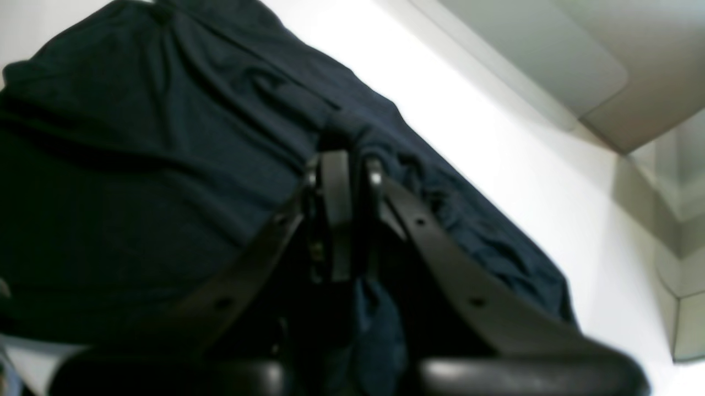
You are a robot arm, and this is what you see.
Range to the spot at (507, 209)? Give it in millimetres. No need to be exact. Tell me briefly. I'd estimate 385 millimeters.
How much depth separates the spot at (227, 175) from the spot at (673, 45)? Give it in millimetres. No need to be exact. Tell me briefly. About 121 millimeters.
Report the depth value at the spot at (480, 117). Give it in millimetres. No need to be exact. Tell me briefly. The depth is 450 millimeters.
